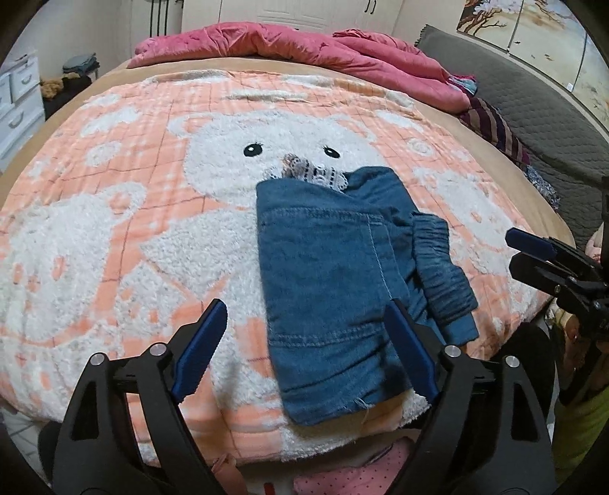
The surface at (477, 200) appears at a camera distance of 34 cm.
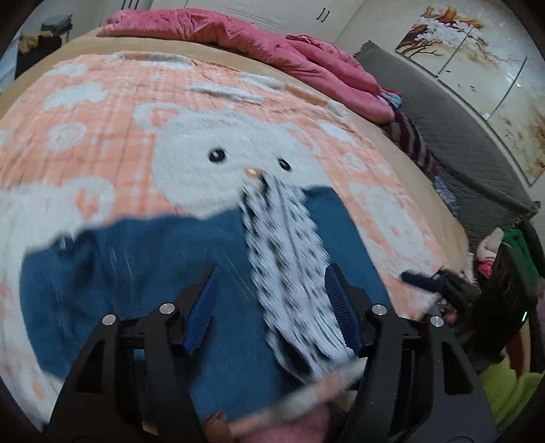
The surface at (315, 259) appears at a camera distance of 21 cm.
